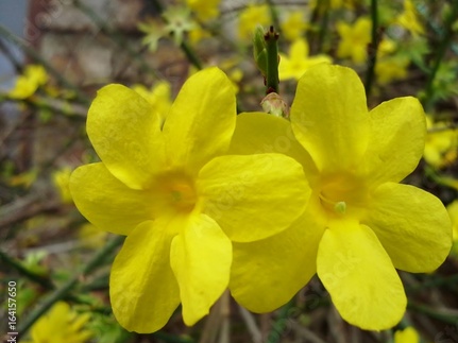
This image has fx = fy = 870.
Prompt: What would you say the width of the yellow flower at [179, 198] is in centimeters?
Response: 2.6 cm

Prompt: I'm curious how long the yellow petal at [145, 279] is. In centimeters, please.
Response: 1.3 cm

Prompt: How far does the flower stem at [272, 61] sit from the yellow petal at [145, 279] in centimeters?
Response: 2.8 cm

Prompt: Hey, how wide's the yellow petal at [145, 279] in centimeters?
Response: 0.7 cm

